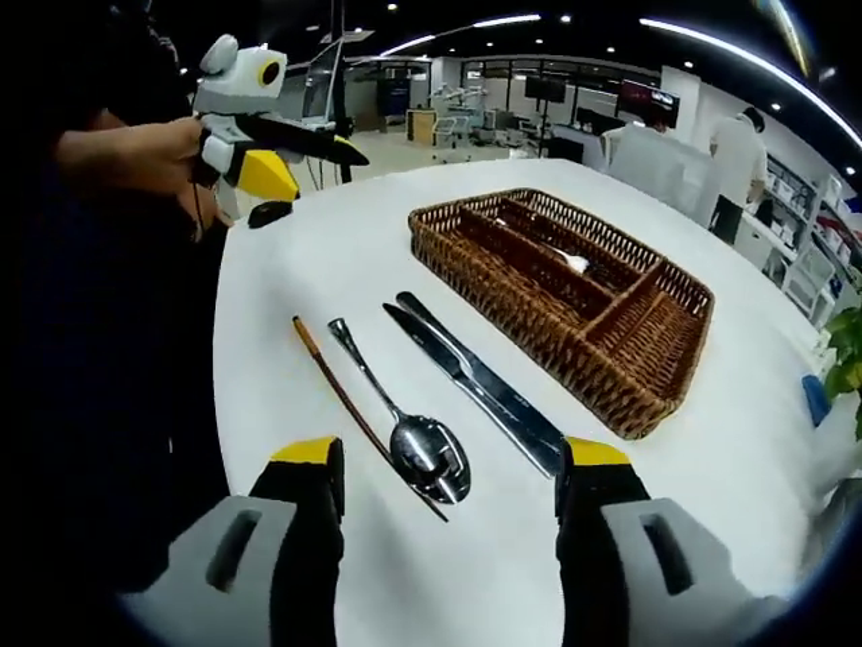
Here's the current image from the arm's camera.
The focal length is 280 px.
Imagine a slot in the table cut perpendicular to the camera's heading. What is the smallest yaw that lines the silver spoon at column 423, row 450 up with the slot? 48°.
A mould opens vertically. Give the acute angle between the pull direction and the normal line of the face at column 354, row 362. 0°.
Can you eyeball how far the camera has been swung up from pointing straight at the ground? 45°.
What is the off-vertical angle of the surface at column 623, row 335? 85°.
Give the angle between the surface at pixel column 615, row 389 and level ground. 88°.
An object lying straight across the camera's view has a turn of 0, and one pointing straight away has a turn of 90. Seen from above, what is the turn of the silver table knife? 53°.
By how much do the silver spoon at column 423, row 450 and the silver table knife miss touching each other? 3.3cm.
